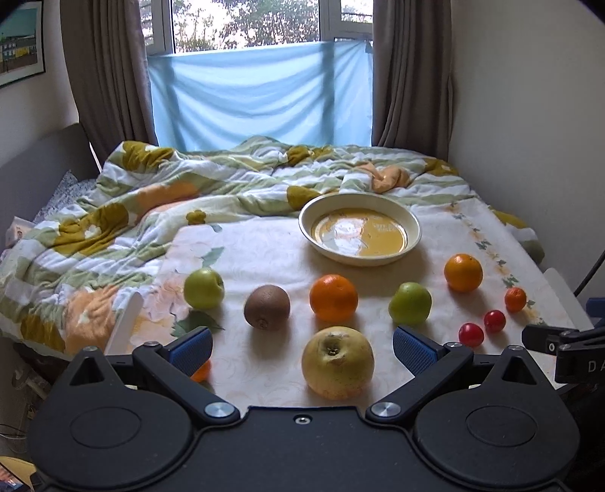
**Question:** Checking: how far is the big yellow pear seen at [337, 362] from my camera right now?
**Answer:** 23.1 centimeters

**Question:** Between the rumpled floral quilt seen at [151, 197] and the big yellow pear seen at [337, 362], what's the distance?
**Answer:** 93.1 centimeters

**Question:** How far does pixel [176, 357] sit from the floral table seen at [265, 246]?
**Answer:** 35.3 centimeters

**Question:** From this vantage point, how far off is pixel [252, 298]?
**Answer:** 31.5 centimeters

**Question:** From the camera, how far is the kiwi seen at [267, 307]?
**Answer:** 30.8 centimeters

